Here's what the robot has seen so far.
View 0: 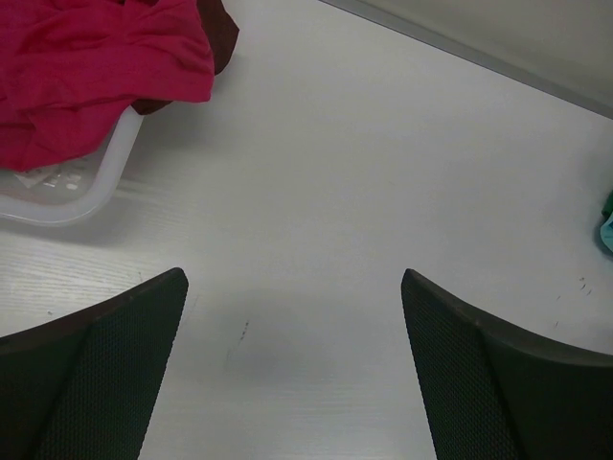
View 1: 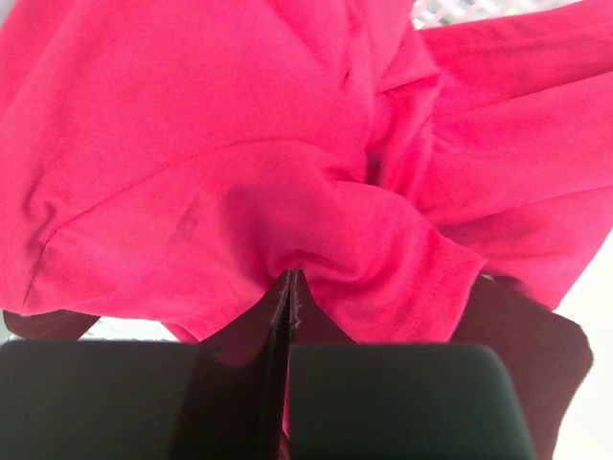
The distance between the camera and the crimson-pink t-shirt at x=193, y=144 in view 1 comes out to 14.7 cm.
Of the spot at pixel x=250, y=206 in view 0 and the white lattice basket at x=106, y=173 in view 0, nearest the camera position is the white lattice basket at x=106, y=173 in view 0.
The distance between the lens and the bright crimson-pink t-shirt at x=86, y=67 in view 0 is 24.6 cm.
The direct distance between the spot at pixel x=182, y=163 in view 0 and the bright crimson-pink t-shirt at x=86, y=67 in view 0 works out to 12.9 cm.
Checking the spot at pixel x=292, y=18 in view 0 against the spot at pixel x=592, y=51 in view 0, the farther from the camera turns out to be the spot at pixel x=592, y=51 in view 0.
